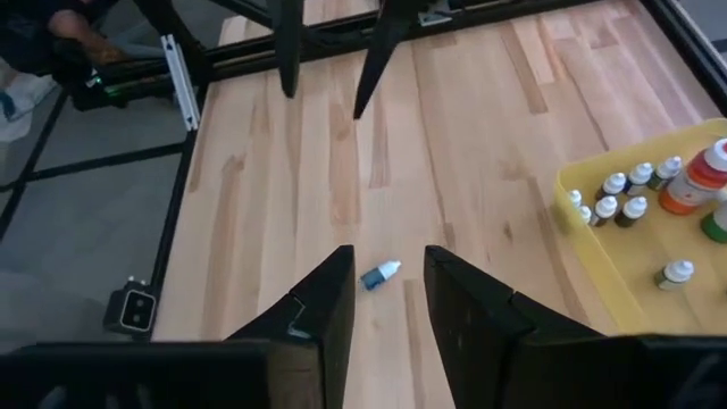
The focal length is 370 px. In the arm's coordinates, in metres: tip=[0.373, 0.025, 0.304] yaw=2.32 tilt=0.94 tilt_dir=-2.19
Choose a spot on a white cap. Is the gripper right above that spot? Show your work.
White cap: at (390, 268)
Where the gripper would land: (453, 379)
Offset right in the picture ≈ -0.056 m
Offset up in the picture ≈ 0.116 m
Picture right, in the arm's axes = (cos(yaw), sin(yaw)) = (cos(2.32), sin(2.32)) = (-0.681, 0.732)
Picture up, in the arm's axes = (-sin(yaw), cos(yaw)) = (-0.732, -0.681)
Move = offset right * picture right + offset up * picture up = -0.056 * (-0.681, 0.732) + 0.116 * (-0.732, -0.681) = (-0.047, -0.120) m
New position = tip + move = (0.373, 0.025) + (-0.047, -0.120) = (0.326, -0.095) m
Length of the move = sqrt((-0.047)^2 + (-0.120)^2) = 0.129 m
Lined up (within 0.02 m)? 0.129 >= 0.02, so no
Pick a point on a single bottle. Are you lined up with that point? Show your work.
Single bottle: at (676, 273)
Where the gripper would land: (453, 379)
Offset right in the picture ≈ 0.214 m
Offset up in the picture ≈ 0.081 m
Picture right, in the arm's axes = (cos(yaw), sin(yaw)) = (cos(2.32), sin(2.32)) = (-0.681, 0.732)
Picture up, in the arm's axes = (-sin(yaw), cos(yaw)) = (-0.732, -0.681)
Move = offset right * picture right + offset up * picture up = 0.214 * (-0.681, 0.732) + 0.081 * (-0.732, -0.681) = (-0.205, 0.101) m
New position = tip + move = (0.373, 0.025) + (-0.205, 0.101) = (0.168, 0.126) m
Length of the move = sqrt((-0.205)^2 + 0.101^2) = 0.229 m
Lined up (within 0.02 m)? 0.229 >= 0.02, so no
